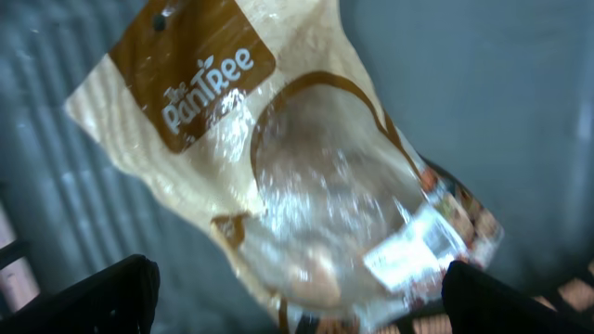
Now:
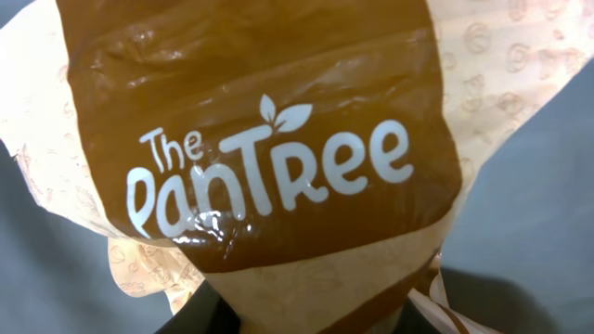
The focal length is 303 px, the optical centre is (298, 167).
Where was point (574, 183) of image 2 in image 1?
[537, 134]
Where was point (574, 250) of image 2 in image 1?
[532, 174]
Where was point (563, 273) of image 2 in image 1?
[525, 188]
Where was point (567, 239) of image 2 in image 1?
[529, 167]
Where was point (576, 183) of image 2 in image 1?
[538, 135]
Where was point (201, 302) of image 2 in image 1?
on the gripper
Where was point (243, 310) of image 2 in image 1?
on the gripper
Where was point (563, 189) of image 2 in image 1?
[531, 137]
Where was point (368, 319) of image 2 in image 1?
on the gripper
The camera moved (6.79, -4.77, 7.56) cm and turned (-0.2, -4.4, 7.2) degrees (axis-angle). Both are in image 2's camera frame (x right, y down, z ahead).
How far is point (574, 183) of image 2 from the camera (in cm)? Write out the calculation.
Same point in image 1: (537, 134)
Lens distortion: small
Without the rotation = (537, 134) rotated by (0.2, 4.4, -7.2) degrees = (571, 97)
Parallax in y = 97 - 183 = -86 px
Pixels from centre = 97 - 167 = -70 px
Depth = (focal length * move down - pixels from centre * move ahead) / parallax = (303 * (-4.77) - (-70) * 7.56) / (-86) = (-1445.31 - (-529.2)) / (-86) = -916.11 / (-86) = 10.7 cm
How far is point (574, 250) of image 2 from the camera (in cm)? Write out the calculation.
Same point in image 1: (532, 174)
Lens distortion: small
Without the rotation = (532, 174) rotated by (0.2, 4.4, -7.2) degrees = (570, 141)
Parallax in y = 141 - 250 = -109 px
Pixels from centre = 141 - 167 = -26 px
Depth = (focal length * move down - pixels from centre * move ahead) / parallax = (303 * (-4.77) - (-26) * 7.56) / (-109) = (-1445.31 - (-196.56)) / (-109) = -1248.75 / (-109) = 11.5 cm
